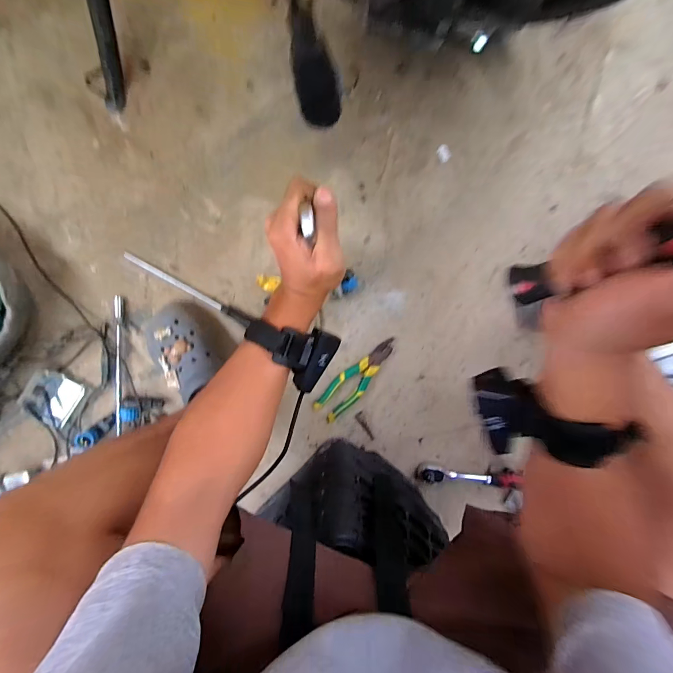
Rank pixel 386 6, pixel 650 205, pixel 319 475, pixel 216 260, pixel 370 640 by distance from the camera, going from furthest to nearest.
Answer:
1. pixel 216 260
2. pixel 319 475
3. pixel 386 6
4. pixel 370 640
5. pixel 650 205

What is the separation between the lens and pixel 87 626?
0.206 m

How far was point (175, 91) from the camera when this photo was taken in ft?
1.877

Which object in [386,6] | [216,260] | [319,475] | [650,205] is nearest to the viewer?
[650,205]

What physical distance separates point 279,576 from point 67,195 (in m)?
0.658

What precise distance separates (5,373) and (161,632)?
1.861ft

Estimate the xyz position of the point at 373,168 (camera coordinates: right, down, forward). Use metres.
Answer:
(0.065, -0.299, 0.614)

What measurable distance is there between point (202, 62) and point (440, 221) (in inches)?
19.12

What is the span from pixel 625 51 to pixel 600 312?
77.6 cm

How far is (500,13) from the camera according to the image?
434 millimetres

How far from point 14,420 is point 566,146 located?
111.6 centimetres

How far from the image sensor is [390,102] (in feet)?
1.970

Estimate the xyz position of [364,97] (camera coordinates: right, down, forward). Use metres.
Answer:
(0.049, -0.413, 0.595)

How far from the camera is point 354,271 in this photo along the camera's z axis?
2.081 feet

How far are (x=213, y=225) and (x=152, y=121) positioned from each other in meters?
0.188

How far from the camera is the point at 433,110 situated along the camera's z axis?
610 millimetres

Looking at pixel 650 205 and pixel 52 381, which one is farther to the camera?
pixel 52 381

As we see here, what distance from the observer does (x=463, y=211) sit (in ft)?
2.113

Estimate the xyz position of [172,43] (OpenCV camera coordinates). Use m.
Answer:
(-0.267, -0.477, 0.561)

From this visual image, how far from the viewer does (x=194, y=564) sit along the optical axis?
246 mm

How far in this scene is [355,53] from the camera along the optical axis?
0.580 m

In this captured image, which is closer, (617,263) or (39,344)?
(617,263)

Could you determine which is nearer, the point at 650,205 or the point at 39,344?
the point at 650,205
